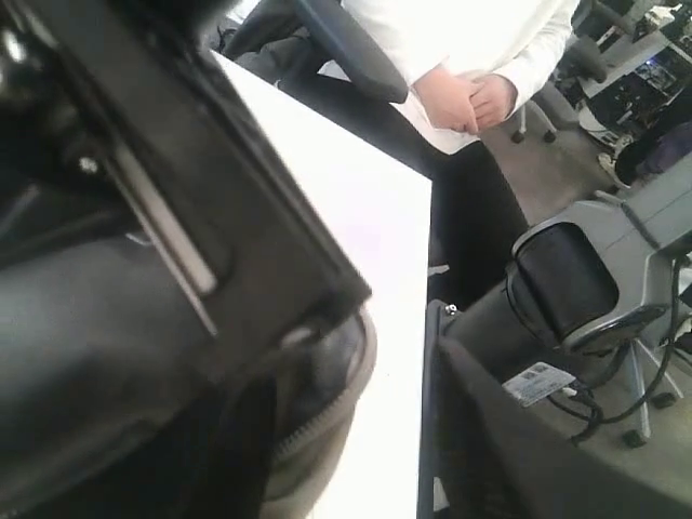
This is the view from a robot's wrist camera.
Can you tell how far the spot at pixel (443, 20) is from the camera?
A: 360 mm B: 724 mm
B: 724 mm
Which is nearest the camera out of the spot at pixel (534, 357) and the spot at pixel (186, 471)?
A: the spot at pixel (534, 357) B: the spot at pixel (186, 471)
B: the spot at pixel (186, 471)
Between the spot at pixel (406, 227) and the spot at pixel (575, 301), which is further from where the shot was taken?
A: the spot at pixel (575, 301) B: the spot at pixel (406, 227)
B: the spot at pixel (406, 227)
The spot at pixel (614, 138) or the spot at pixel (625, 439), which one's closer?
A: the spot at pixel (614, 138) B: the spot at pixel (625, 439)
B: the spot at pixel (625, 439)
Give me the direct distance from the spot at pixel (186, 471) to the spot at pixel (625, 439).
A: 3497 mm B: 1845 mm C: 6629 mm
B: 1845 mm
